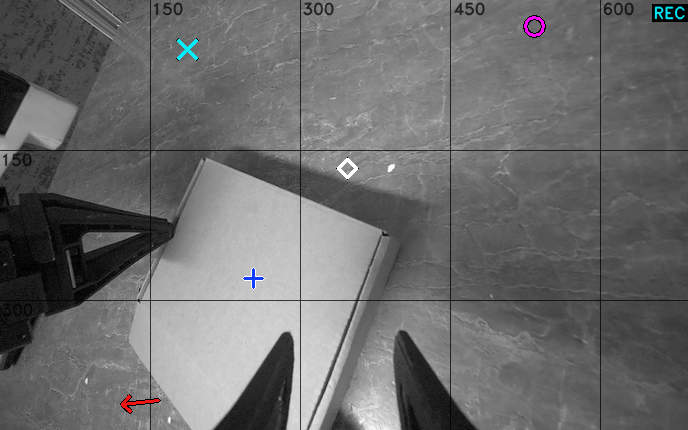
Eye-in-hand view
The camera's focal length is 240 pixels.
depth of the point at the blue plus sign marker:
169 mm
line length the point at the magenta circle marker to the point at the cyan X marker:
458 mm
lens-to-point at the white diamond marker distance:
221 mm
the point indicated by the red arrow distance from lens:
258 mm
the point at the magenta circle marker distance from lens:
187 mm
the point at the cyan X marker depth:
389 mm
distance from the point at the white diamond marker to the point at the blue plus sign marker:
117 mm
